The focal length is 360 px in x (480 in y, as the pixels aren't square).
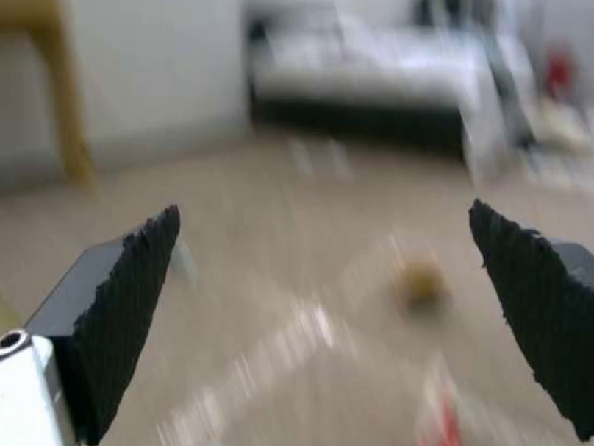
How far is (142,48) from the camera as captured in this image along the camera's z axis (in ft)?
8.270

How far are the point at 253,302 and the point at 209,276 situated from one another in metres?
0.176

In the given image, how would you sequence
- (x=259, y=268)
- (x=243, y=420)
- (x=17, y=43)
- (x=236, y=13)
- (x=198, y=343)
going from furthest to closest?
1. (x=236, y=13)
2. (x=17, y=43)
3. (x=259, y=268)
4. (x=198, y=343)
5. (x=243, y=420)

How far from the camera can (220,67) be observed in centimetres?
304.7

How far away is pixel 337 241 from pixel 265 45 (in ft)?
6.927

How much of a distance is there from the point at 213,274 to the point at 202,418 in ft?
1.375

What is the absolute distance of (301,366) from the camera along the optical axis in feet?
2.523

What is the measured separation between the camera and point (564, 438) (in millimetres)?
621

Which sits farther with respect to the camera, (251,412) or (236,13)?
(236,13)

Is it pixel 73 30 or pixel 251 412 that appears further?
pixel 73 30

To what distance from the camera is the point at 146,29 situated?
8.267ft

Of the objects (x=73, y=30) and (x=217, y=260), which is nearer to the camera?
(x=217, y=260)

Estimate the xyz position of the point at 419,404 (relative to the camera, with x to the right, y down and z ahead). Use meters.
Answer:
(0.234, 0.260, 0.684)

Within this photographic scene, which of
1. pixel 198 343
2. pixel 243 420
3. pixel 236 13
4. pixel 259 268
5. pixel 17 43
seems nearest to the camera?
pixel 243 420

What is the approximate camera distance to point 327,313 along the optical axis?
0.897 m

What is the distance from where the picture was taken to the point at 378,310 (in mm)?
908

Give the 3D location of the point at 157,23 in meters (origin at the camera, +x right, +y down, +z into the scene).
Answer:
(-1.007, -1.080, 2.576)

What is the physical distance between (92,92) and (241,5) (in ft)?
4.593

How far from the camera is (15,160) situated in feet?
6.784

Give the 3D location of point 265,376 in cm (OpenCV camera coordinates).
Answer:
(-6.6, 23.9, 74.7)

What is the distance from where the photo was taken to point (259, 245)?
1.176 meters

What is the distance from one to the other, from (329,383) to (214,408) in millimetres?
229

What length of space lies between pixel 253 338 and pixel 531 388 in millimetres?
582
